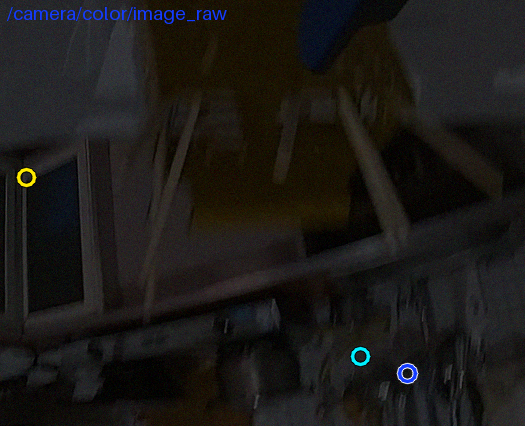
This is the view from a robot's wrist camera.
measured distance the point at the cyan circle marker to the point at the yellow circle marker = 129 cm
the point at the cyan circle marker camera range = 155 cm
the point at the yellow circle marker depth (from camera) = 157 cm
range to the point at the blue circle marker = 140 cm
